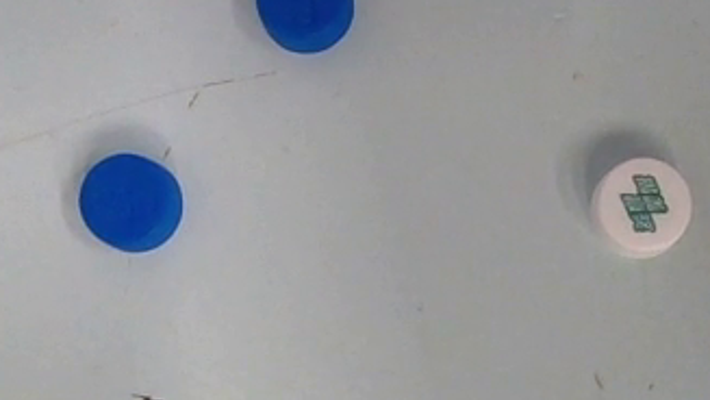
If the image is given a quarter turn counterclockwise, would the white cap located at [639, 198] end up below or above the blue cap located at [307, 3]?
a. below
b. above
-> b
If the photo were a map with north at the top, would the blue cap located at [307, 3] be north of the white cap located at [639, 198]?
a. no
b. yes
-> b
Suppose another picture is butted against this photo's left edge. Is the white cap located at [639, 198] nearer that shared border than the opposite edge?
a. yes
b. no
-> b
